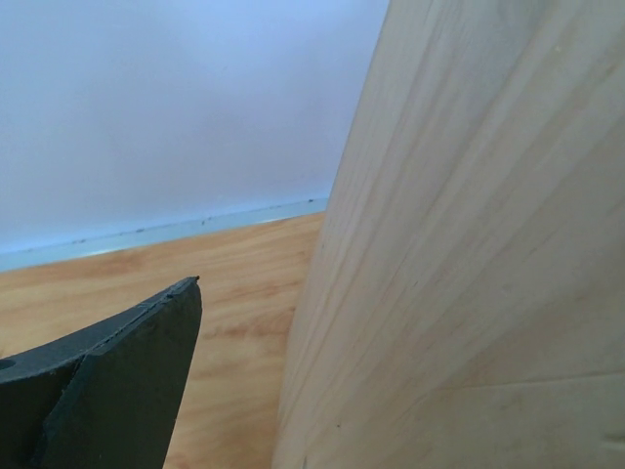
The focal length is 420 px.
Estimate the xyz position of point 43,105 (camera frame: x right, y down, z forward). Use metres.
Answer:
(-0.227, -0.109, 0.360)

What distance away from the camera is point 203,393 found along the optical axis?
1.329 feet

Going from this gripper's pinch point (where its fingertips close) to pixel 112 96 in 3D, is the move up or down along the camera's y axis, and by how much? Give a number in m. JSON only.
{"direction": "up", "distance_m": 0.141}

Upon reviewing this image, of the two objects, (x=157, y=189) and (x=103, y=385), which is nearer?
(x=103, y=385)

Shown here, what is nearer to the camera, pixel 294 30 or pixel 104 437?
pixel 104 437

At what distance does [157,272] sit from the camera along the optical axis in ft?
1.567

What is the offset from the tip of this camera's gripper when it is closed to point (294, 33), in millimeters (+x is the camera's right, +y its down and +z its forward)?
(-20, -207, 248)

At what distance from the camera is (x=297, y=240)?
1.769ft

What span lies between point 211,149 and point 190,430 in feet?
0.928

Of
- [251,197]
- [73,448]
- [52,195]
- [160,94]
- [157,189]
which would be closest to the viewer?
[73,448]

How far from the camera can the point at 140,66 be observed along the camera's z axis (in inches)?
14.40

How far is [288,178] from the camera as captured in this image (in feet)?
1.799

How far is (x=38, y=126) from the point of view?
37.2 centimetres

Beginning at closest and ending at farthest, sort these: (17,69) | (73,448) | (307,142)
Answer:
(73,448)
(17,69)
(307,142)

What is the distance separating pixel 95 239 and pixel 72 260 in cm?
3.4

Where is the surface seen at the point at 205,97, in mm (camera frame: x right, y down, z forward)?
(-104, -133, 413)

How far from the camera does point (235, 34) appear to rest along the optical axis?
1.241 feet

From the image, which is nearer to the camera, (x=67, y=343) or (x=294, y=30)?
(x=67, y=343)

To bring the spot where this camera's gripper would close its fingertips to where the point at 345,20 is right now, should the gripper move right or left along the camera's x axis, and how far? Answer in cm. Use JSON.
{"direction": "right", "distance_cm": 2.9}

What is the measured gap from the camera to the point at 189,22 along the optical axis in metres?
0.355

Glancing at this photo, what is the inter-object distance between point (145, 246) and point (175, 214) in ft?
0.176

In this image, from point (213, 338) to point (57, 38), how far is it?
0.296 meters

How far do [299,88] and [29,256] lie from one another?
13.52 inches

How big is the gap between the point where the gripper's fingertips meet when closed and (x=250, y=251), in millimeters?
375

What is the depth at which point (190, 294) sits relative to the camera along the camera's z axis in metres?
0.137

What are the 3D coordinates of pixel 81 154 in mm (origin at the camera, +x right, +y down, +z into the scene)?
(-222, -76, 410)

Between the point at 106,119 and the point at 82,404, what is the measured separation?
0.374 metres
